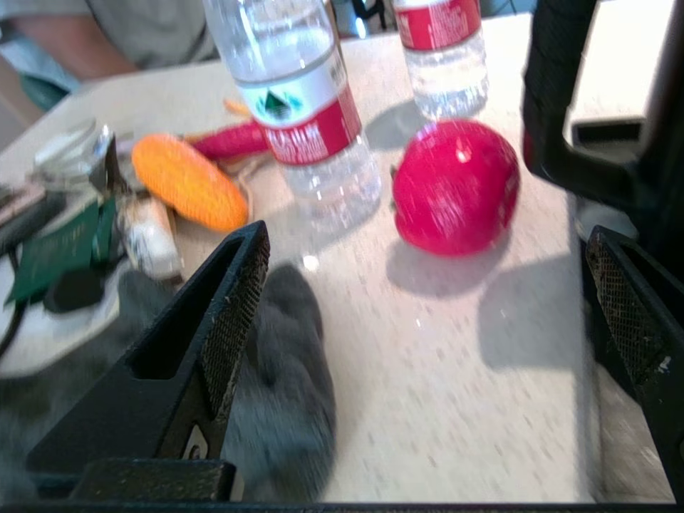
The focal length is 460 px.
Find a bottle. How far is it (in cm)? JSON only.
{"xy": [274, 40], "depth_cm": 23.5}
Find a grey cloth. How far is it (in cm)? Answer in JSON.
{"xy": [154, 29], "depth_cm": 81.9}
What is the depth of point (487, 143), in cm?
25.0
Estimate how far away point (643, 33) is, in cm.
39.1
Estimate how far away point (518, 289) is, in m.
0.263
